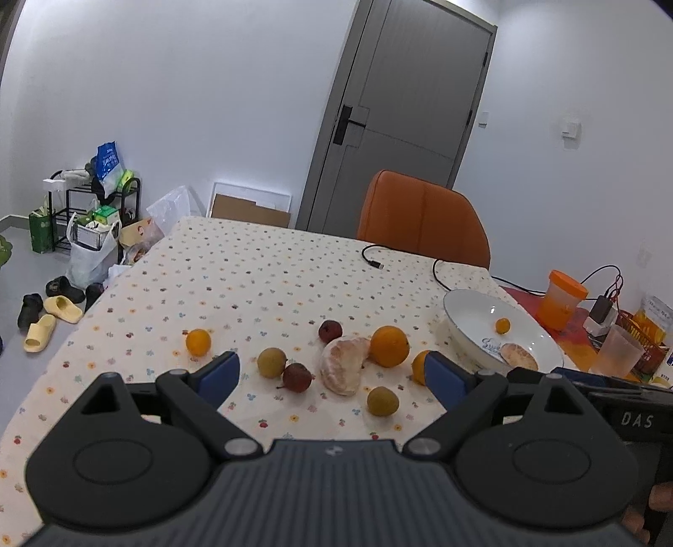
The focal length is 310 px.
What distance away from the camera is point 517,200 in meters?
1.268

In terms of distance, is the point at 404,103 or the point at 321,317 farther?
the point at 404,103

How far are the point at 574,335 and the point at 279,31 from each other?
6.201 feet

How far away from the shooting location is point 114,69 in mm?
1199

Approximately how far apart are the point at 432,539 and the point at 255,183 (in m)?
1.845

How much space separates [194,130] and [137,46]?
724 mm

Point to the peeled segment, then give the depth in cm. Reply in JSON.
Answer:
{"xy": [343, 370], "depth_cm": 27.9}

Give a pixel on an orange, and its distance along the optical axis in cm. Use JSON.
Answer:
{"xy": [389, 346], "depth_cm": 30.6}

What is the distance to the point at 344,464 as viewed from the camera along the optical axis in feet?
0.178

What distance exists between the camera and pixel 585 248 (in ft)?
2.870

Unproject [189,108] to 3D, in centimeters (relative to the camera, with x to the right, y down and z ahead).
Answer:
(-81.5, -97.5, 143.9)

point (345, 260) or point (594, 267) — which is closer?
point (345, 260)

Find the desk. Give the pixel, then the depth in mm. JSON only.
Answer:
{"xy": [261, 274], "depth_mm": 429}

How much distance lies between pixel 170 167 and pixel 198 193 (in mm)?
245

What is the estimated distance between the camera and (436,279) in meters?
0.581

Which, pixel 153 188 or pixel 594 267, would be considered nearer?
pixel 594 267

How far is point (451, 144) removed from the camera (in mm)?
1726

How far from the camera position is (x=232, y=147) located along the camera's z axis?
1.593 meters

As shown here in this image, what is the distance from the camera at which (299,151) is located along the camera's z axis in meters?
1.667

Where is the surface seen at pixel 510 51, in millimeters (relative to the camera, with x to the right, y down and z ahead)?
(1040, -1349, 1240)
